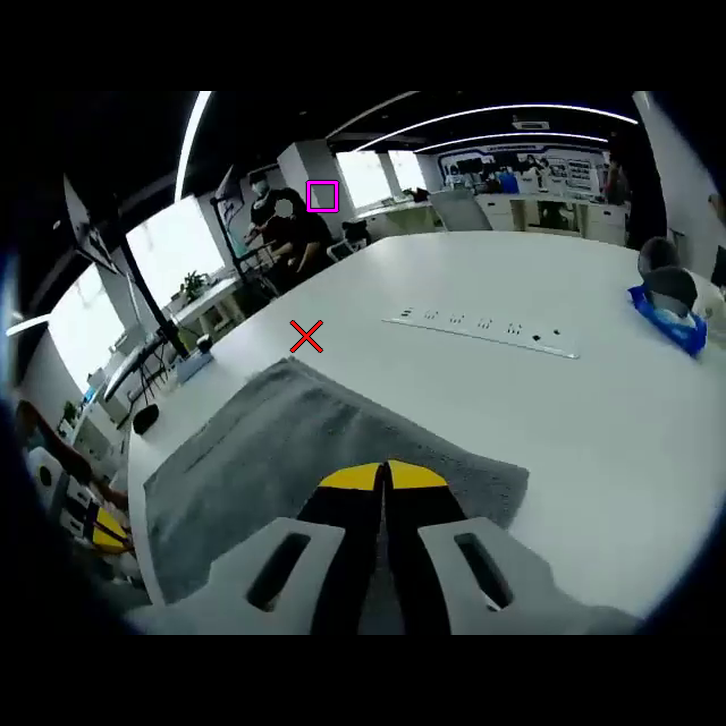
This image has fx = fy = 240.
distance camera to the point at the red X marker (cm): 43
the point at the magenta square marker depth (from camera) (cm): 340
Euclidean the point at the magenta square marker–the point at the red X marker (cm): 408
